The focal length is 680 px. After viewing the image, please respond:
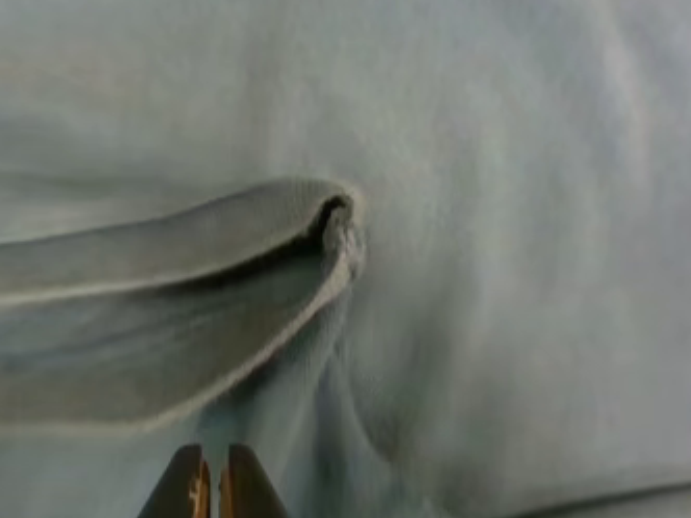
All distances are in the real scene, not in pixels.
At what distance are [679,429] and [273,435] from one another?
0.15 metres

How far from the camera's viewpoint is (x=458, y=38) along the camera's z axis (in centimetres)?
21.2

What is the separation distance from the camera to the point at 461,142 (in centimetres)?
21.0

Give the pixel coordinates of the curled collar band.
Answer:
(75, 269)

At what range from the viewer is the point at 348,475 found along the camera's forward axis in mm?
182

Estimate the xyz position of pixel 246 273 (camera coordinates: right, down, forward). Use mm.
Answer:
(-26, 4, 171)

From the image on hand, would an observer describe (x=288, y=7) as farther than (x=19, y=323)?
Yes

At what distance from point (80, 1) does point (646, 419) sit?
0.704ft

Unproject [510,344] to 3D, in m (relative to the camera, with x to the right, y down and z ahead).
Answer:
(0.048, 0.025, 0.214)

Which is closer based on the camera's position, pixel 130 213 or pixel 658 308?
pixel 130 213

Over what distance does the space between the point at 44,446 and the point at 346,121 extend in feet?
0.38

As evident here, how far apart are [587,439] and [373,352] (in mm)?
82

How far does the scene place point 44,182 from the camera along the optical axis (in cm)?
14.6

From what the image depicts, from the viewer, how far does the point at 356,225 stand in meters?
0.19

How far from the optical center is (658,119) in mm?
256

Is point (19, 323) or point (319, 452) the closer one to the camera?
point (19, 323)

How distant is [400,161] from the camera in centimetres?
19.8

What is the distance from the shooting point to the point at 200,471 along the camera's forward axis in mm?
83
